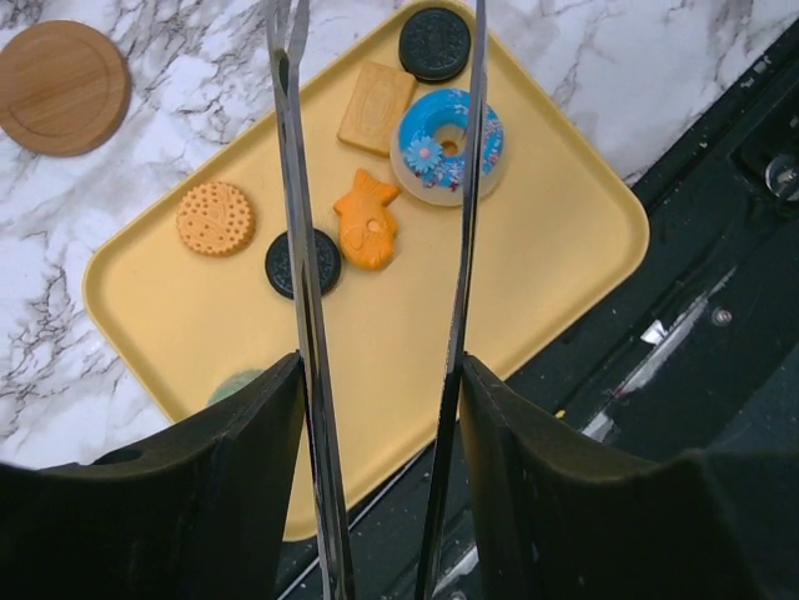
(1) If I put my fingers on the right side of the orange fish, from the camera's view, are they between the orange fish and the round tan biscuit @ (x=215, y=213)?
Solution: no
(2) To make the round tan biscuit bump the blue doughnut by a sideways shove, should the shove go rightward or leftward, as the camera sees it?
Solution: rightward
